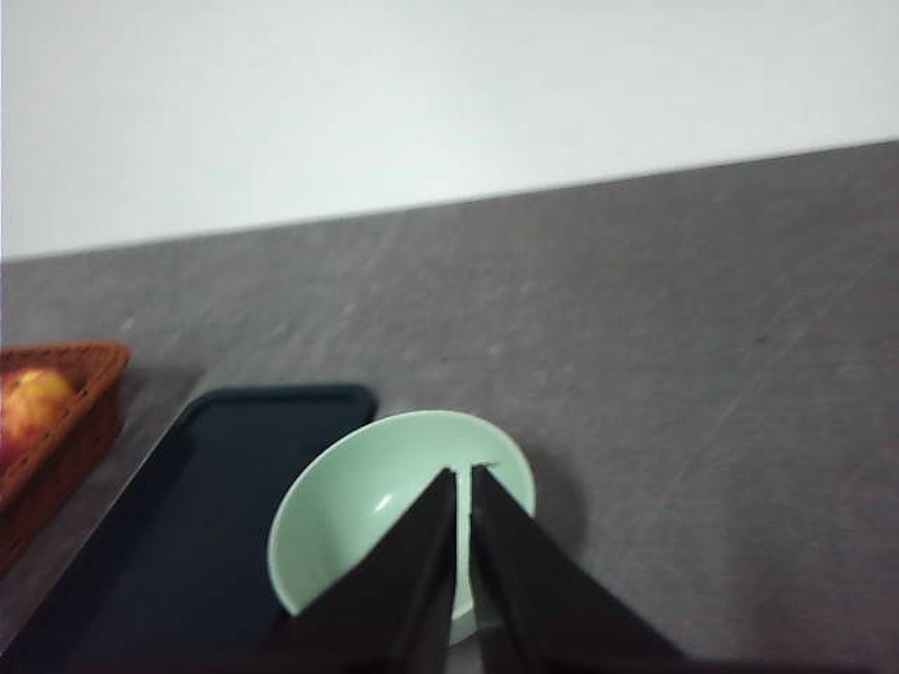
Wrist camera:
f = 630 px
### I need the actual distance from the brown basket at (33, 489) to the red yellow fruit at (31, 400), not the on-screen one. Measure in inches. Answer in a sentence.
I'd say 2.7 in.

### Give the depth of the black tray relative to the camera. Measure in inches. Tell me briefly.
15.2 in, roughly.

